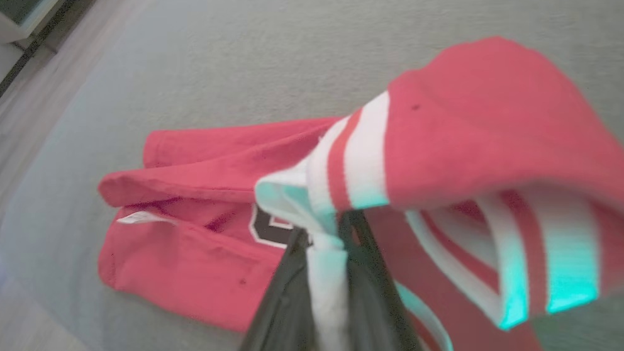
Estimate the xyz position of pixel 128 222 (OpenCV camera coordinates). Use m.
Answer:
(-0.149, 0.038, 0.257)

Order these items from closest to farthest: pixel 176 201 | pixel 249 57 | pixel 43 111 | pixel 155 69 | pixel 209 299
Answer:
pixel 209 299 < pixel 176 201 < pixel 249 57 < pixel 155 69 < pixel 43 111

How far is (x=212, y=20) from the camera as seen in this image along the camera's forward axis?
1.273 ft

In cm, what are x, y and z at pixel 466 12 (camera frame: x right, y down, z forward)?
(11.5, -12.1, 22.4)

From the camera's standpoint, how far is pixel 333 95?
24.1 centimetres

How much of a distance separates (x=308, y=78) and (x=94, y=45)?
180.3 centimetres

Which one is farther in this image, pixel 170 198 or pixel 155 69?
pixel 155 69

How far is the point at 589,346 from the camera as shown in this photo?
0.125 m

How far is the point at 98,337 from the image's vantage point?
0.278m

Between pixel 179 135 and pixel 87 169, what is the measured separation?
0.543 feet

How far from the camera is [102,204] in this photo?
0.322m

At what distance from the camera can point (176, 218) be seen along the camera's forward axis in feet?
0.791

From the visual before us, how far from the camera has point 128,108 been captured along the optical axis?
0.375m

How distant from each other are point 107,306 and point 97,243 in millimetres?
63

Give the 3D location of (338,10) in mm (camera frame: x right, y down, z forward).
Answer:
(25, -153, 289)

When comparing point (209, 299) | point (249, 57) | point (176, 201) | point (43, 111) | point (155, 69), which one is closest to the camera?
point (209, 299)

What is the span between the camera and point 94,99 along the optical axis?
43.7 cm

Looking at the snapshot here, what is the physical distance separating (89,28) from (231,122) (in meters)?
2.004

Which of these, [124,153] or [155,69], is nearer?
[124,153]

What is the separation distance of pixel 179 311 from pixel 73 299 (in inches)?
6.52

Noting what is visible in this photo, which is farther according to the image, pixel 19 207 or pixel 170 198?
pixel 19 207

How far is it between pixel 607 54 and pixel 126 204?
354 millimetres

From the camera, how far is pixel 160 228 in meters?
0.245
